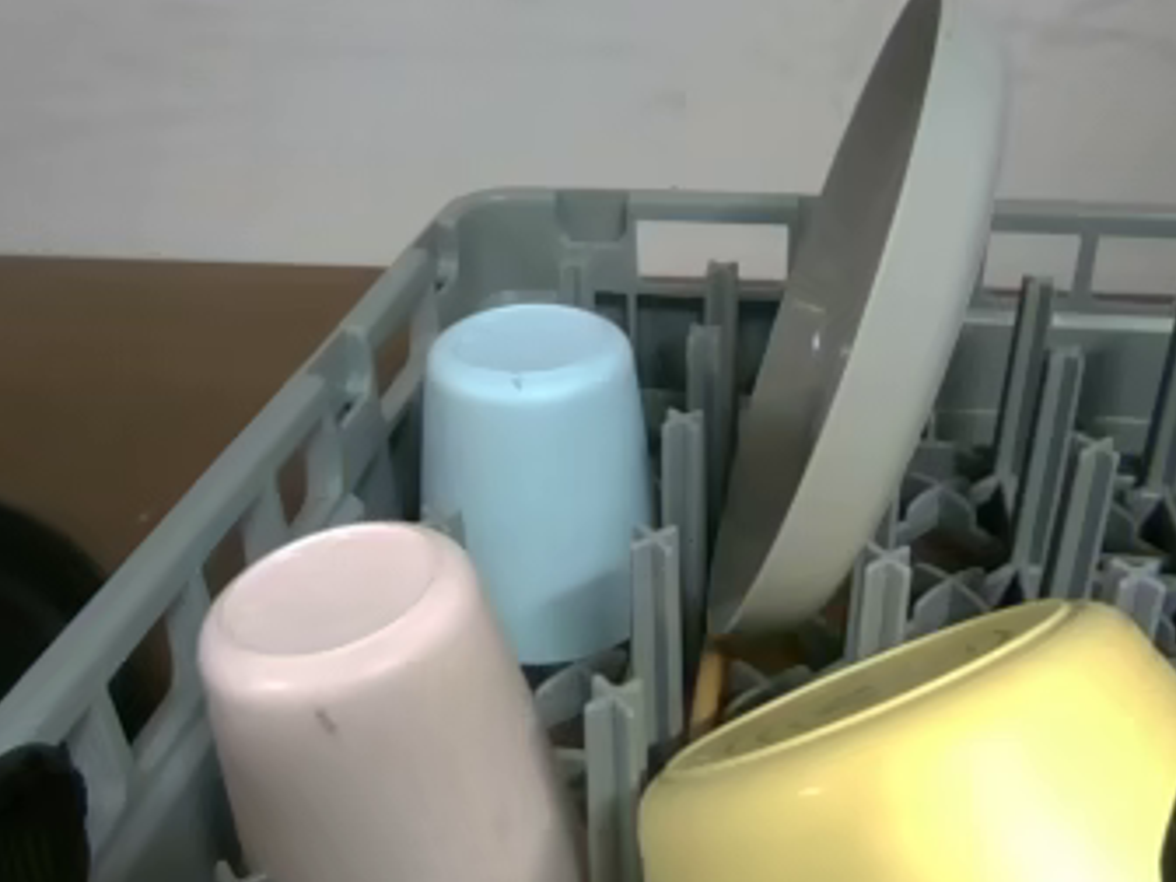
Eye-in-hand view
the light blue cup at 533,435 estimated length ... 102 millimeters.
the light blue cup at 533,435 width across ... 61 millimeters.
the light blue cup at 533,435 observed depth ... 296 millimeters.
